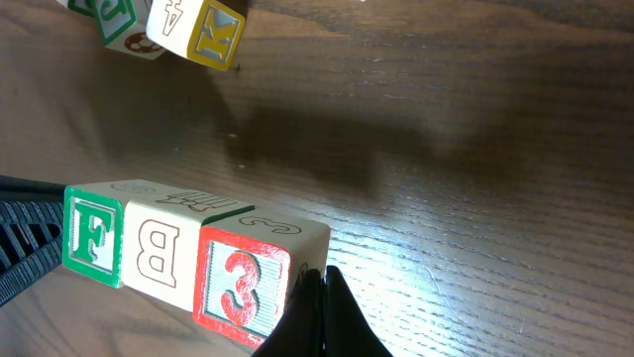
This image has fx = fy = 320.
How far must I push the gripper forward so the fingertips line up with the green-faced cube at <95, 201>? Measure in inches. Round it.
1 in.
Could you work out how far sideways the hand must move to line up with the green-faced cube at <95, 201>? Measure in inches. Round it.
Left: 3 in.
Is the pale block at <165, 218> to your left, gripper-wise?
Yes.
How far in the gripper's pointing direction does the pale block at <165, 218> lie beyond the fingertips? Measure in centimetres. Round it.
1 cm.
